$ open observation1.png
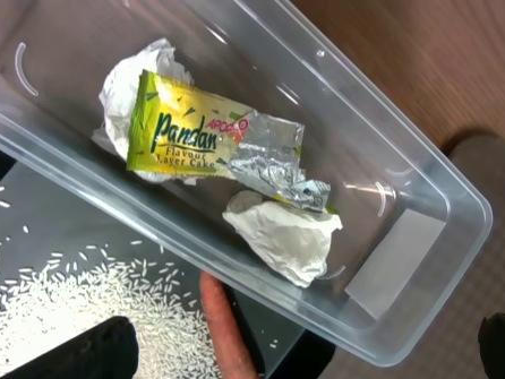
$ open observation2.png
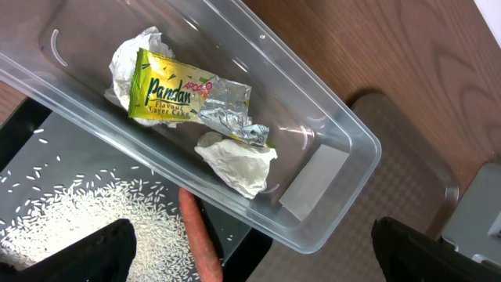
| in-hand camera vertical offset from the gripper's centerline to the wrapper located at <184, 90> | Up 0.5 inches. |
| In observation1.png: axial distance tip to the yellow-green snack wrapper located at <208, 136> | 6.2 inches. |
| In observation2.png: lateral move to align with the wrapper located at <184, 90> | Left 2.4 inches. |
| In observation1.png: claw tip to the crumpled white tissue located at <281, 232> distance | 6.6 inches. |
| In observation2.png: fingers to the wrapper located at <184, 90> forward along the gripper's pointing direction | 6.2 inches. |
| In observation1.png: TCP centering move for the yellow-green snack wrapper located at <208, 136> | Left 2.4 inches and up 0.3 inches. |
